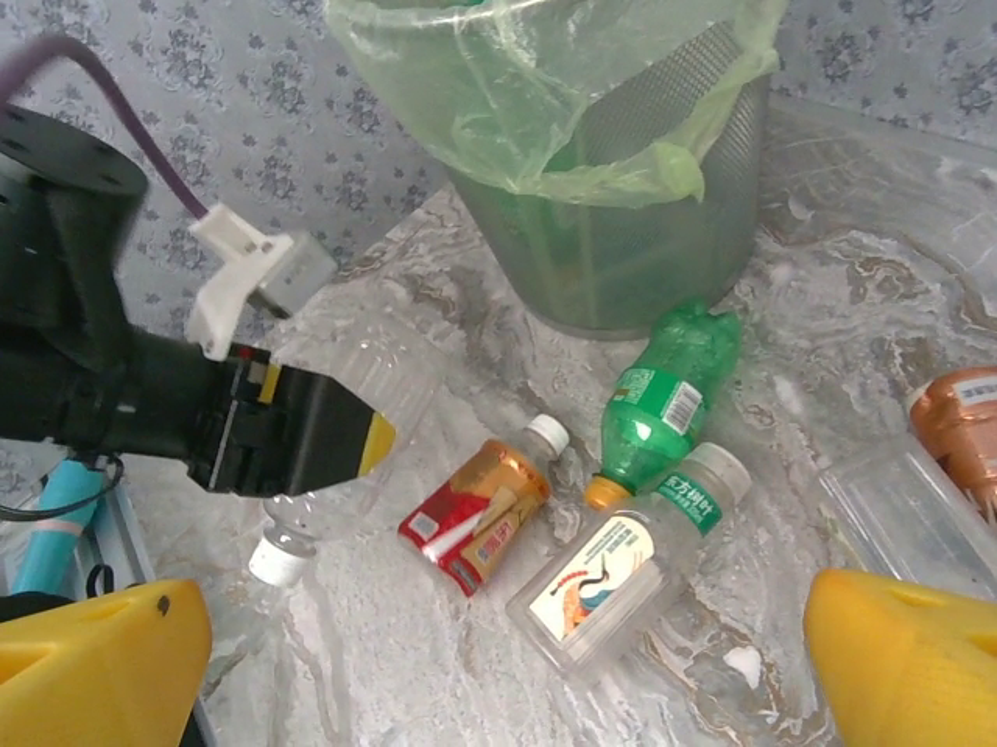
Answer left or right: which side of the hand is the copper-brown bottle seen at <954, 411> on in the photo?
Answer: right
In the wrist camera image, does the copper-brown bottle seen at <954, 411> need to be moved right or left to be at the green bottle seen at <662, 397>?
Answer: left
